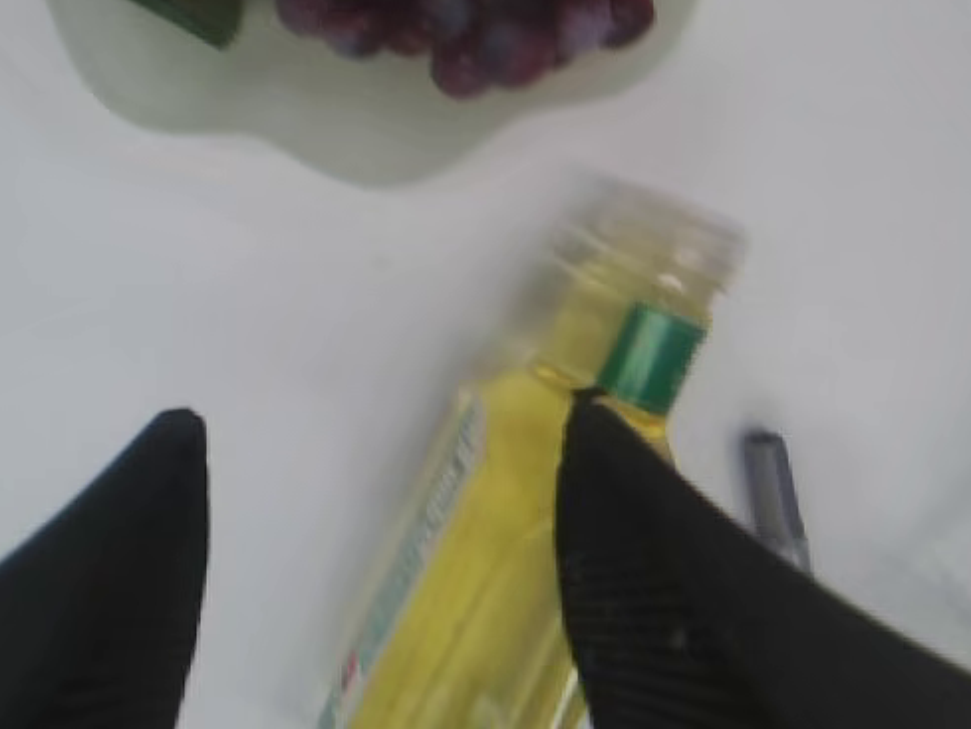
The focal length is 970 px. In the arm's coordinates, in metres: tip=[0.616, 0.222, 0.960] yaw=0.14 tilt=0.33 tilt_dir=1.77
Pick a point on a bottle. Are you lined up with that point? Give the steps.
Bottle: at (457, 648)
Going straight down, the gripper lands at: (384, 294)
Error right in the image ≈ 0.021 m
Error up in the image ≈ -0.090 m
Image right, in the arm's axes = (cos(yaw), sin(yaw)) = (cos(0.14), sin(0.14)) = (0.990, 0.140)
Image up, in the arm's axes = (-sin(yaw), cos(yaw)) = (-0.140, 0.990)
Move = error right * image right + error up * image up = 0.021 * (0.990, 0.140) + (-0.090) * (-0.140, 0.990) = (0.033, -0.086) m
Goal = tip + move = (0.616, 0.222) + (0.033, -0.086) = (0.649, 0.136) m
Distance to move = sqrt(0.033^2 + (-0.086)^2) = 0.092 m
Lined up (within 0.02 m)? 0.092 >= 0.02, so no
